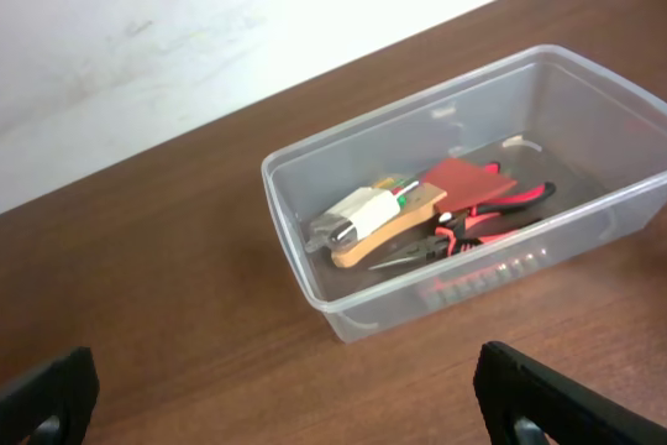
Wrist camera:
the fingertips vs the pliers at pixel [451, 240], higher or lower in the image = lower
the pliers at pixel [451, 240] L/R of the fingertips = right
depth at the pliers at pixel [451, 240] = 15 inches
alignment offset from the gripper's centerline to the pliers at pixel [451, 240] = right by 6 inches; down by 4 inches
